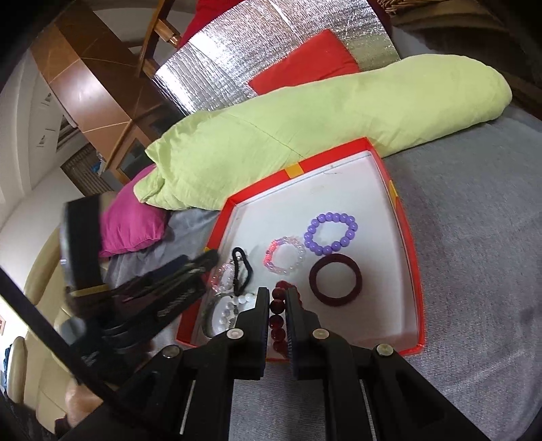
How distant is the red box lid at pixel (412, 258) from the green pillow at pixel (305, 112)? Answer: 253 millimeters
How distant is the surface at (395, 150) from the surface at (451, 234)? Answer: 156 millimeters
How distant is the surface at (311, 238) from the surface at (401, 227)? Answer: 96 millimeters
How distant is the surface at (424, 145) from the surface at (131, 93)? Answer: 1152 millimeters
